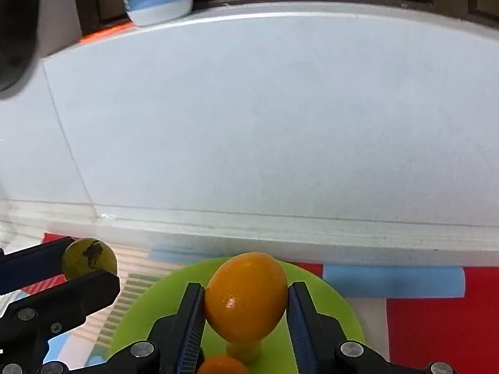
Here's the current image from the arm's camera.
(1) To grasp the orange at (247,289), what opening width is needed, in centimetres?
Solution: Approximately 3.0 cm.
